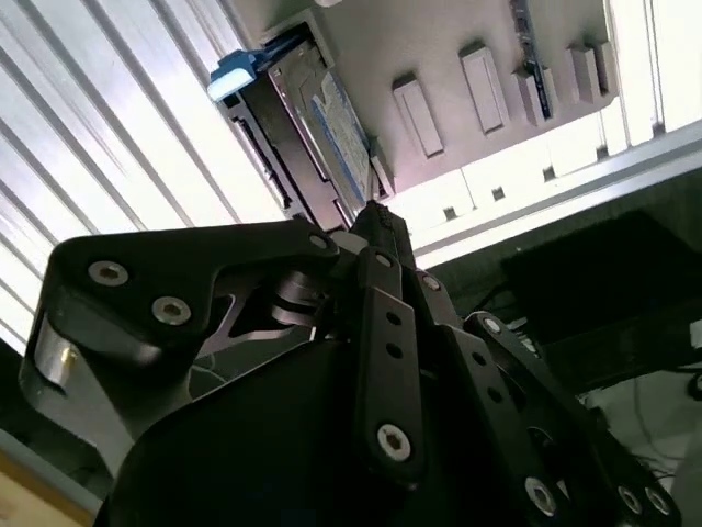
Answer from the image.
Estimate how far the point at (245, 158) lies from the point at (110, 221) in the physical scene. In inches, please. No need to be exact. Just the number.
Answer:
5
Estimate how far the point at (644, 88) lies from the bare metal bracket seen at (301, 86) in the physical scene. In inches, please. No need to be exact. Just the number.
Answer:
10
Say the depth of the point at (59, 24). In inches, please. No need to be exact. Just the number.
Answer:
11
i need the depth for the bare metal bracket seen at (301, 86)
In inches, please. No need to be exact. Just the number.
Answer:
7
